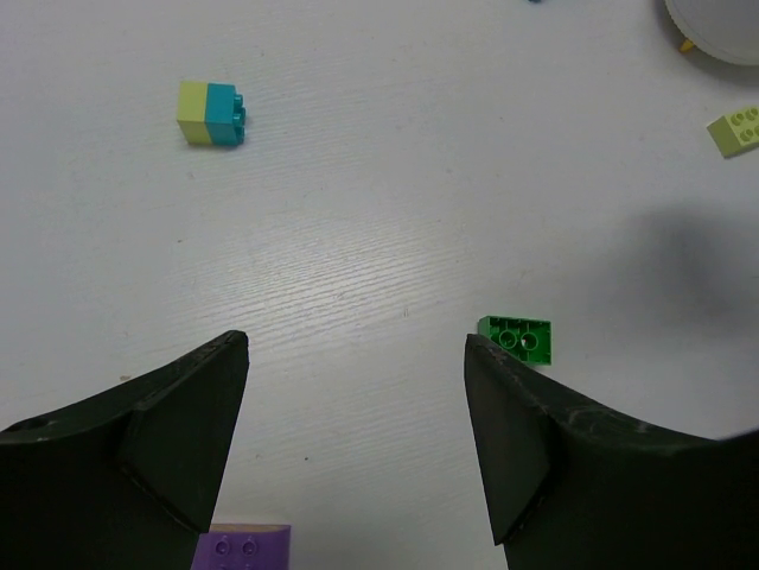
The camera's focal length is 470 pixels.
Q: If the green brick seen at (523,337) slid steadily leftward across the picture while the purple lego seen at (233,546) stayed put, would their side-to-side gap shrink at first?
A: Yes.
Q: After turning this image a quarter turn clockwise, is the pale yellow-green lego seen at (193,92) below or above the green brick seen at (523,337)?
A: Above.
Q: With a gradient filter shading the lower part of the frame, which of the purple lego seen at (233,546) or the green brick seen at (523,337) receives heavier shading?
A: The purple lego.
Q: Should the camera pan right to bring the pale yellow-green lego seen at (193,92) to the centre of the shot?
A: No.
